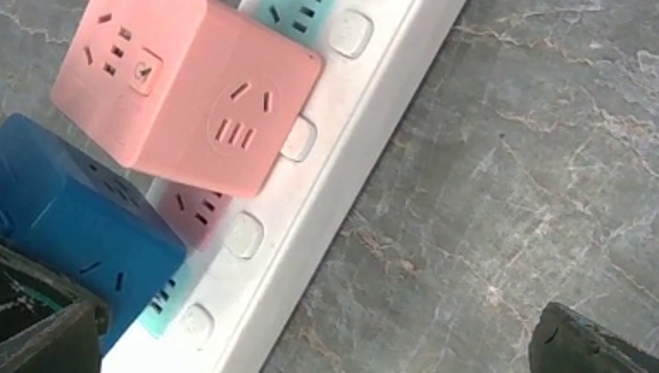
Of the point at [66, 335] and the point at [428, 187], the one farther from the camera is the point at [428, 187].
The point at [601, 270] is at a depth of 23.6cm.
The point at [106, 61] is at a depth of 24.8cm.
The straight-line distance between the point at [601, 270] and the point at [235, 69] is 13.3cm.
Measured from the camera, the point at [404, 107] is 27.9cm away.
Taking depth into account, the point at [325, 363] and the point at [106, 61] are 13.7cm apart.
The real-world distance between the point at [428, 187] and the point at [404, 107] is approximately 3.1cm.
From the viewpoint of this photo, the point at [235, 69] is 24.2cm away.
